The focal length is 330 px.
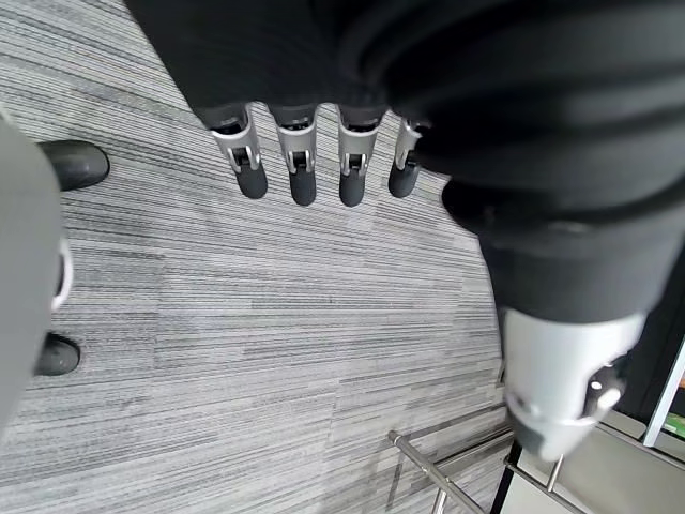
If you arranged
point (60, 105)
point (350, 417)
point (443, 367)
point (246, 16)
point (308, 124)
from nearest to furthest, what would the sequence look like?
point (246, 16), point (308, 124), point (60, 105), point (350, 417), point (443, 367)

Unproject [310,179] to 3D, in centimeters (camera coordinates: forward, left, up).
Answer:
(17.4, 2.0, 5.1)

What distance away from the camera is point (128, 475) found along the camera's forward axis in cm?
64.5

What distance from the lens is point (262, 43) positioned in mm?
64

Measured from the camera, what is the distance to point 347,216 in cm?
75.8

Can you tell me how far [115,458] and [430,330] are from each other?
2.716 feet

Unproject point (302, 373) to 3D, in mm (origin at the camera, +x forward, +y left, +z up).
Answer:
(814, 115, -233)

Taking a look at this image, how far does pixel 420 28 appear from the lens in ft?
0.159

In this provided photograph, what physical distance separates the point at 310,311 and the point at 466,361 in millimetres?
720

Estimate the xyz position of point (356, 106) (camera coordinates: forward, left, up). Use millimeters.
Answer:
(83, -2, 42)

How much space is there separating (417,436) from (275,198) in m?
0.974

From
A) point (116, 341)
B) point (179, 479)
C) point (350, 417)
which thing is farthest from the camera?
point (350, 417)

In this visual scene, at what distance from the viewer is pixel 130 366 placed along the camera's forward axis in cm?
59.4

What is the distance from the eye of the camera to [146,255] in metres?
0.559

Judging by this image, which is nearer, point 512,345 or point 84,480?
point 512,345

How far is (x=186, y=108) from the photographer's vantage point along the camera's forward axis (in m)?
0.532

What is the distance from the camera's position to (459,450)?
1.393 metres

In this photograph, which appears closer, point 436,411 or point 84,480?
point 84,480

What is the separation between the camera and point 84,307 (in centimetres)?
53.3

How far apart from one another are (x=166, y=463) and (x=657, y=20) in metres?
0.862

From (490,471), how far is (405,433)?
82.6cm

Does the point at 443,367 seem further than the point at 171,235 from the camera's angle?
Yes

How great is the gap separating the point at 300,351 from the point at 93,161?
525 millimetres
